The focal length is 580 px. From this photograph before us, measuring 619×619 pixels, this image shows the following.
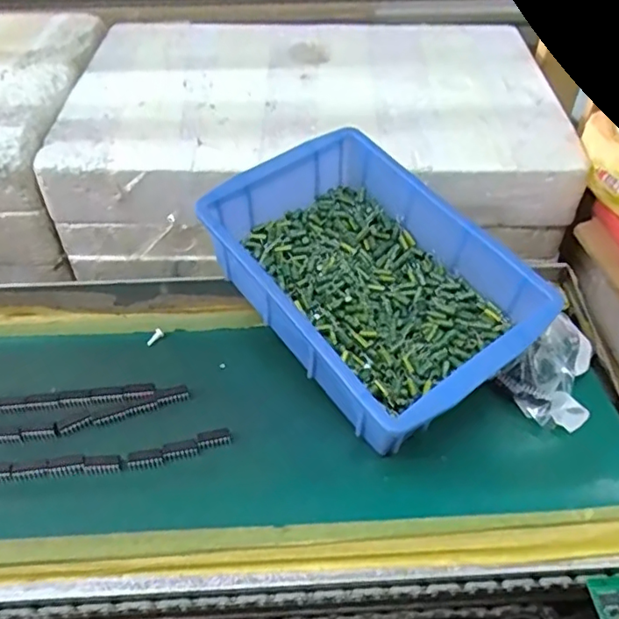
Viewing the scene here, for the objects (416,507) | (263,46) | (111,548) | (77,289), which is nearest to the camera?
(111,548)

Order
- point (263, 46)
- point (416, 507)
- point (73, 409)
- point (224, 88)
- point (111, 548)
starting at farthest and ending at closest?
point (263, 46) > point (224, 88) > point (73, 409) > point (416, 507) > point (111, 548)

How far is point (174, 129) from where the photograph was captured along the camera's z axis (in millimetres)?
505

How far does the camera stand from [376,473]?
1.079 feet

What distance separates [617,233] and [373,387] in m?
0.265

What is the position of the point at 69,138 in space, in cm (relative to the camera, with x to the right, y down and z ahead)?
(-20.4, -14.6, 49.5)

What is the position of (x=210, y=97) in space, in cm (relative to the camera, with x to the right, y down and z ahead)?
(-9.3, -20.0, 54.7)

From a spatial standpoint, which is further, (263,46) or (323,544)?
(263,46)

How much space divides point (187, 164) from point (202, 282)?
4.60 inches

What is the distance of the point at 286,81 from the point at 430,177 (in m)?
0.197

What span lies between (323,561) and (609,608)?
139 mm

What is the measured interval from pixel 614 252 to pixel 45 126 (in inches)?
19.06

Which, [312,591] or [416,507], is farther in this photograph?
[416,507]

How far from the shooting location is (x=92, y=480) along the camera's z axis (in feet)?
1.064

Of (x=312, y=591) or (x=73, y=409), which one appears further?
(x=73, y=409)

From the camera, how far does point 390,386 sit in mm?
329

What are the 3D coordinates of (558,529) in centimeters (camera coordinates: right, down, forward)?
(12.6, 11.1, 29.4)

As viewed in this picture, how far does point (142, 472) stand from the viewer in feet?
1.074

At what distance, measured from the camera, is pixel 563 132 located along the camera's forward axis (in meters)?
0.501

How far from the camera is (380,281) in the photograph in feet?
1.276

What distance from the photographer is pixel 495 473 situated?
1.074 feet

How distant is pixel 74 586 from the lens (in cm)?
28.2

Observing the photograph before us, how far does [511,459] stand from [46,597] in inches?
10.01
